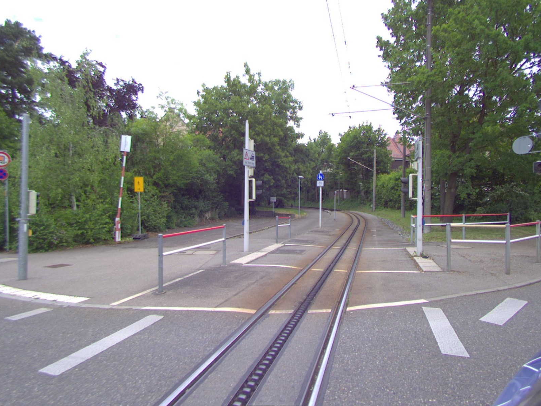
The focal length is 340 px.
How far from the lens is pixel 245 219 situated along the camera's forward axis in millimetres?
27925

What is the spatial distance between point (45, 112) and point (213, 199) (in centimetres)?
1534

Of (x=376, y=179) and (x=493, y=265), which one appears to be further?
(x=376, y=179)

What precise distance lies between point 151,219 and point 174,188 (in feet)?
14.2

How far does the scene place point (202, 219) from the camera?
24.2m

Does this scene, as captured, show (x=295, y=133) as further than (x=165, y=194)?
Yes

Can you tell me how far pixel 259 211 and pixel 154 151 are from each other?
16149 mm

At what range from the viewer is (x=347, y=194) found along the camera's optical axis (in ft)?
215

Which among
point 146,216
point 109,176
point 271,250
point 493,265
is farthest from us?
point 146,216

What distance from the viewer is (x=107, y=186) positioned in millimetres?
14247

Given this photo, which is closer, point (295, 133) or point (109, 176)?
point (109, 176)

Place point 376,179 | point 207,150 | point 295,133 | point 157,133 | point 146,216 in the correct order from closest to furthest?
point 146,216 → point 157,133 → point 207,150 → point 295,133 → point 376,179

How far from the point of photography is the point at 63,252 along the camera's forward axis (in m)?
11.1

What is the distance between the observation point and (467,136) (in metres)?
17.3

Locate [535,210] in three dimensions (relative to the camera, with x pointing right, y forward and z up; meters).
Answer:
(15.35, 19.73, -0.44)

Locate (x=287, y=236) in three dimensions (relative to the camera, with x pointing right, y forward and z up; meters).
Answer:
(0.79, 15.76, -1.50)

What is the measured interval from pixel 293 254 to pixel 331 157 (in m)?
63.4

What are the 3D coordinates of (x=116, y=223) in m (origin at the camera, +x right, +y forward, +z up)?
(-6.17, 13.36, -0.77)

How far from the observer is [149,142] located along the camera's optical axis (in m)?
19.0

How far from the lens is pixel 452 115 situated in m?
17.9

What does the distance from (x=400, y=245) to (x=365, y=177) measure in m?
43.2

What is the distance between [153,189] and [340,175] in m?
45.2

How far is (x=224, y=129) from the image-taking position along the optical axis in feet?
87.5
